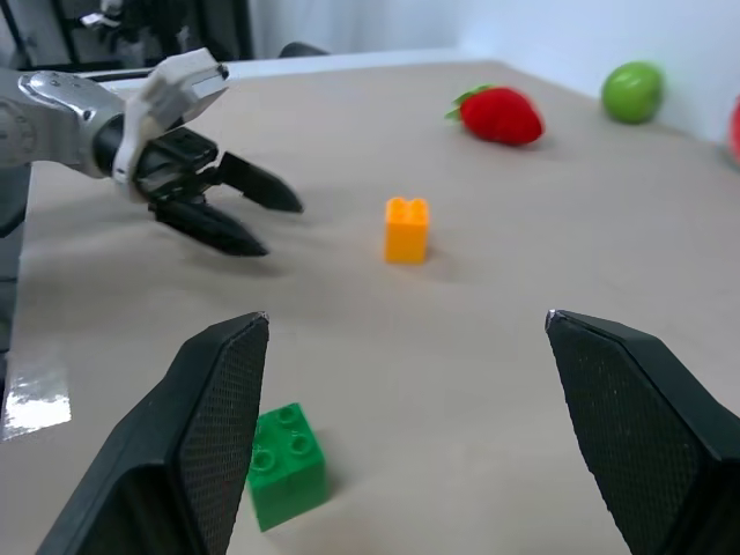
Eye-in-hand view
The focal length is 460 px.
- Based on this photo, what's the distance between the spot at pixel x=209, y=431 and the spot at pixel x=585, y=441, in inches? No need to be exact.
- It's about 3 in.
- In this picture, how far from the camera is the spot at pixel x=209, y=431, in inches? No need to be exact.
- 3 in, roughly.
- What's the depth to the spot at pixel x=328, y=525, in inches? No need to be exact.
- Roughly 7 in.
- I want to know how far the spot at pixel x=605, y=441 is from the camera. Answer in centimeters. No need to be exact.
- 8 cm or so.
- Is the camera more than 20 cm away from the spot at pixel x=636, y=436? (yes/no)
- No
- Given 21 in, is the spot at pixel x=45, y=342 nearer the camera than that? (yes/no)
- Yes
